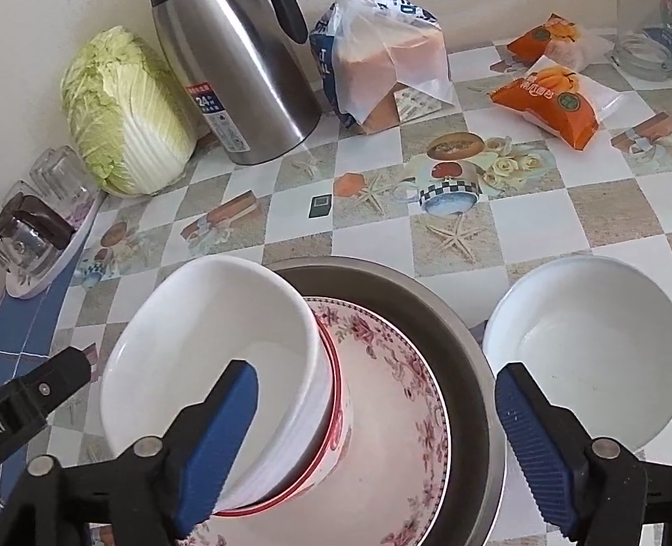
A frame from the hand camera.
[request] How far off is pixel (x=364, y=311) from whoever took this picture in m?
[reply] 0.222 meters
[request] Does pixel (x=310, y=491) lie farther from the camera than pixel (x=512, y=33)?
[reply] no
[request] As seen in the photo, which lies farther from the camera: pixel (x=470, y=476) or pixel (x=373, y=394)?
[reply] pixel (x=373, y=394)
